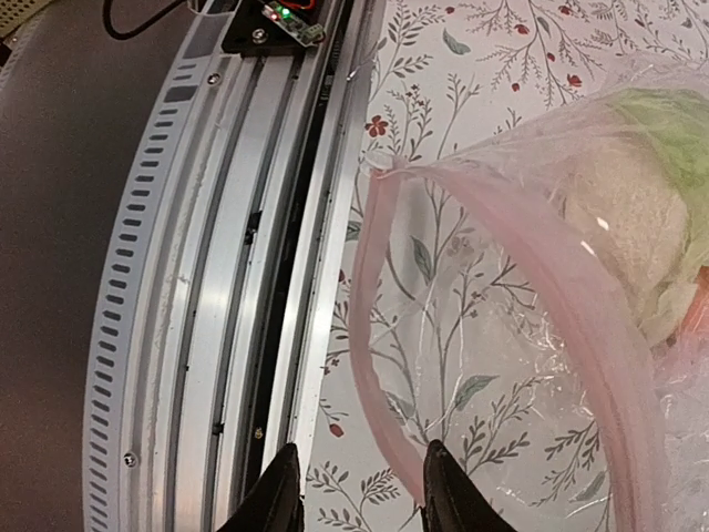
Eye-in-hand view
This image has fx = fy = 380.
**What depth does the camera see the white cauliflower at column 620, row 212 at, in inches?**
8 inches

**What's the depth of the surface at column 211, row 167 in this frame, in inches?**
9 inches

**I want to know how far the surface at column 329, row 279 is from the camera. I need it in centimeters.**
21 centimeters

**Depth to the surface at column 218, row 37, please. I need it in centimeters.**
26 centimeters

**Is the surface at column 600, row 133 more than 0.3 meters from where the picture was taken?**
no

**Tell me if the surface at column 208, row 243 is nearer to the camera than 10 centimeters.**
no

